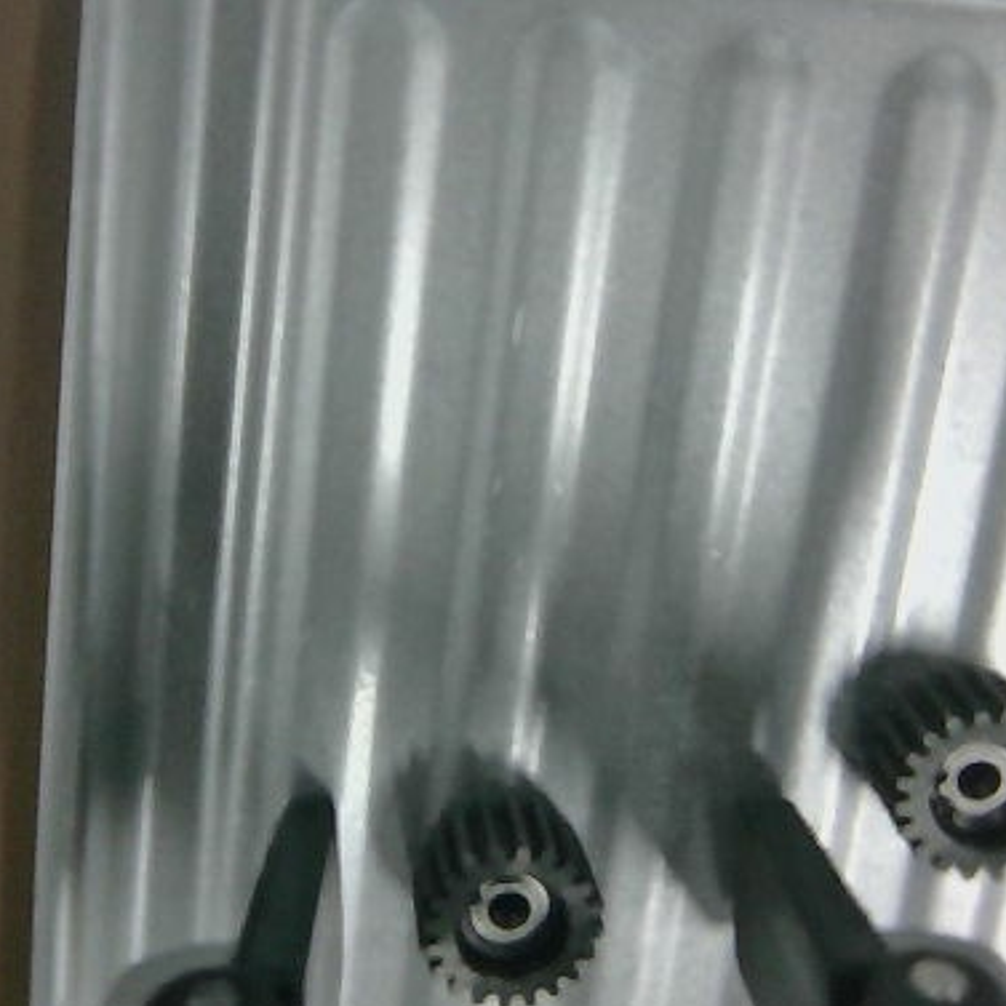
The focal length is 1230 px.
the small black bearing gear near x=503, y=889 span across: 2.0cm
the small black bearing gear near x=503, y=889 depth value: 14.4cm
